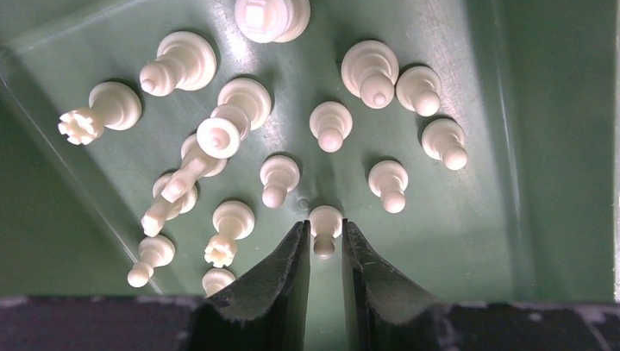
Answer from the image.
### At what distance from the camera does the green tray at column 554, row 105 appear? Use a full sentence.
The depth of the green tray at column 554, row 105 is 10.6 cm.

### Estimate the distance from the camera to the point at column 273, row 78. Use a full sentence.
From the viewpoint of this photo, the point at column 273, row 78 is 13.7 cm away.

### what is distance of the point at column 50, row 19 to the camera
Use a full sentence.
From where the picture was taken, the point at column 50, row 19 is about 13.3 cm away.

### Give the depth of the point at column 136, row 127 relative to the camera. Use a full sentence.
Measured from the camera, the point at column 136, row 127 is 15.0 cm away.

